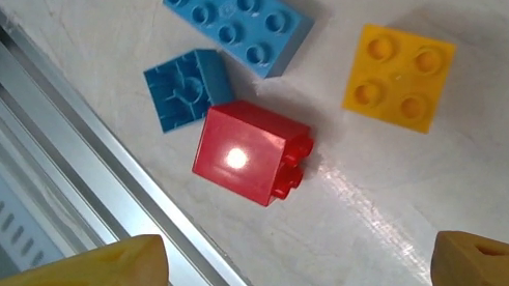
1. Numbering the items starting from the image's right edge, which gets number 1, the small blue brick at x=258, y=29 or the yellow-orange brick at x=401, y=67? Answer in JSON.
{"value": "the yellow-orange brick"}
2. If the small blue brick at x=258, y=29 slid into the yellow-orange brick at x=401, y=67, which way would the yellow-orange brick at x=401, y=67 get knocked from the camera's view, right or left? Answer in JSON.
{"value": "right"}
